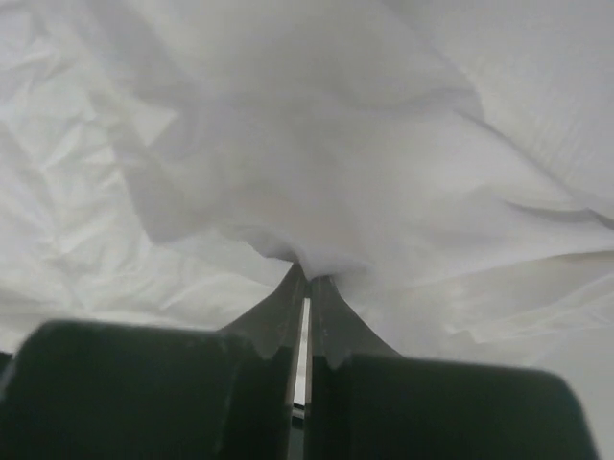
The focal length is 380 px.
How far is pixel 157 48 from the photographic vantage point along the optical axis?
20.7 cm

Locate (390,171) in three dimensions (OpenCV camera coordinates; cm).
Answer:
(5.1, -4.0, 23.0)

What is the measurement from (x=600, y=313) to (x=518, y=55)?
0.614 ft

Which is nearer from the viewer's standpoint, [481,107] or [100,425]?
[100,425]

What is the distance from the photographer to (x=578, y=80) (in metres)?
0.187

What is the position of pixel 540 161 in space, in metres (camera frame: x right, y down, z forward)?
(0.138, -0.044, 0.220)

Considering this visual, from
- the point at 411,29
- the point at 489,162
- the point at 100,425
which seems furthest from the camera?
the point at 489,162

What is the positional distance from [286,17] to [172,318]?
211 mm

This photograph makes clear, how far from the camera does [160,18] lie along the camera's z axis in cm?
20.0

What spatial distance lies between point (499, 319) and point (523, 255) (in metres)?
0.058

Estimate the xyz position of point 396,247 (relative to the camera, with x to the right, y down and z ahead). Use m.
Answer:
(0.058, 0.008, 0.246)

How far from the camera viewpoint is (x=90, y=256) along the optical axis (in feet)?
0.905

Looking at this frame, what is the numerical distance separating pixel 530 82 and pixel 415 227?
100 mm

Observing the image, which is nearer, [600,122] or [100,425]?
[100,425]

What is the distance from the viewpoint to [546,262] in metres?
0.254

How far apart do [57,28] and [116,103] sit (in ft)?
0.152

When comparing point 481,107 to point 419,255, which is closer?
point 481,107

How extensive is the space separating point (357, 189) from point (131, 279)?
179 millimetres

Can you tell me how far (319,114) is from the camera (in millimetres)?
220

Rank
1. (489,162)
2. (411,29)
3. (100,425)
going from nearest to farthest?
1. (100,425)
2. (411,29)
3. (489,162)

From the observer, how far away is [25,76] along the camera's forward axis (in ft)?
0.719

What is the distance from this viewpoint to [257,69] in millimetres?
204

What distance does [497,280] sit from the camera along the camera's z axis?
0.860 ft
